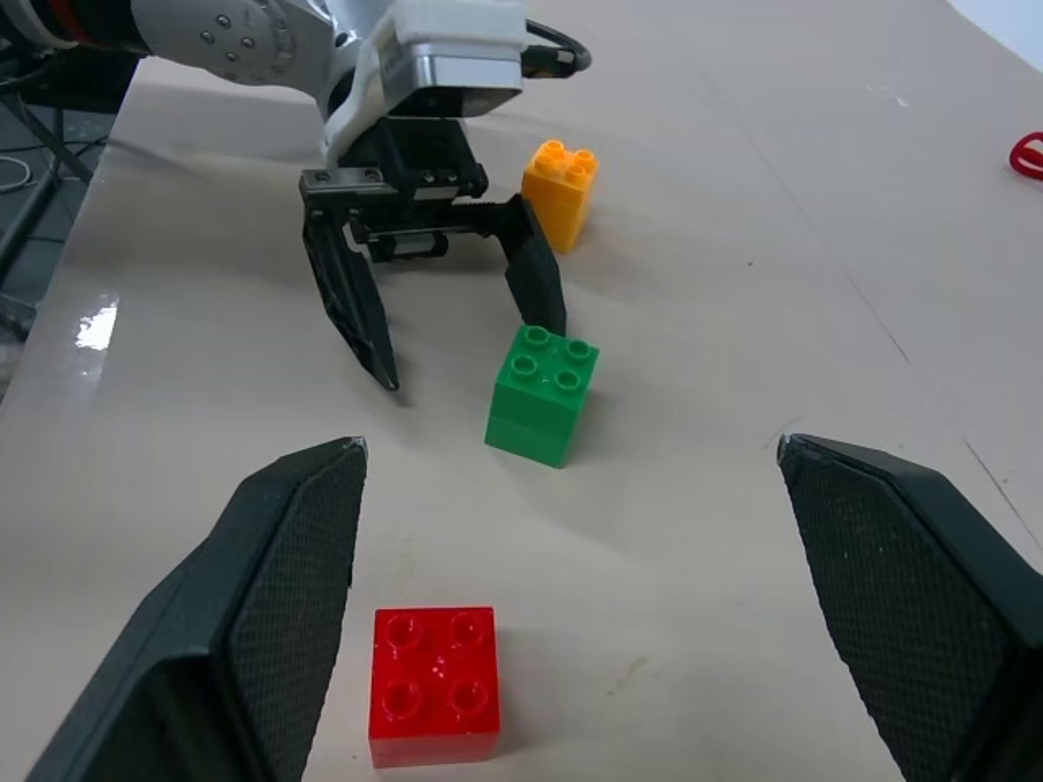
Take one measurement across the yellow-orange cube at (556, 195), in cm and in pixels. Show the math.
Physical size ≈ 3.2 cm
Edge pixels: (523, 184), (589, 207)
Apparent size = sqrt((589 - 523)^2 + (207 - 184)^2) = 70 px
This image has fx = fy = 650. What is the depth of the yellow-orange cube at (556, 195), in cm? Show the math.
Distance = focal length * physical size / apparent size = 650 * 3.2 / 70 = 29.7 cm
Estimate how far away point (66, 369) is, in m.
0.228
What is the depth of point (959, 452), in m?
0.265
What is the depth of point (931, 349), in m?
0.305
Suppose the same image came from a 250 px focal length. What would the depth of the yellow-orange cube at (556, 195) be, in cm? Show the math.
Distance = focal length * physical size / apparent size = 250 * 3.2 / 70 = 11.4 cm
